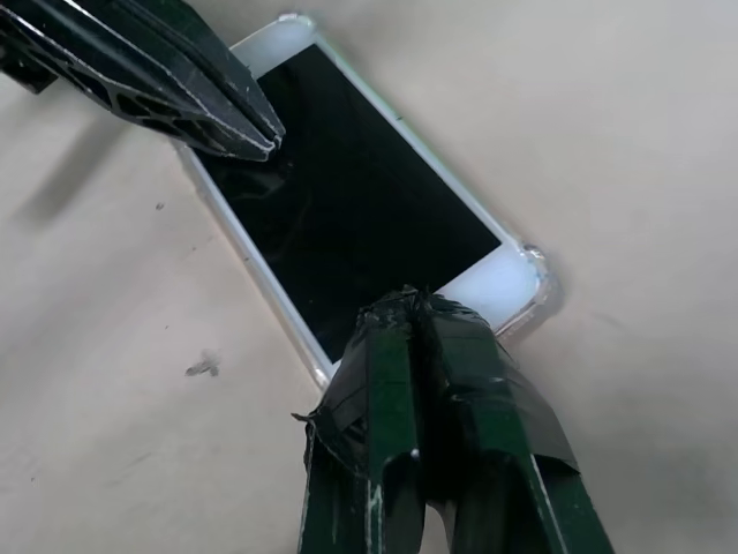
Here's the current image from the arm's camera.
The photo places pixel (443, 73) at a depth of 0.11 m.
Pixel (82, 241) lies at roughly 0.11 m from the camera.
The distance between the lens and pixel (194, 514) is 0.09 m.
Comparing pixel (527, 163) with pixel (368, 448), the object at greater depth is pixel (527, 163).
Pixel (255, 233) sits 0.11 m from the camera.
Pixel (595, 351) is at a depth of 0.09 m.
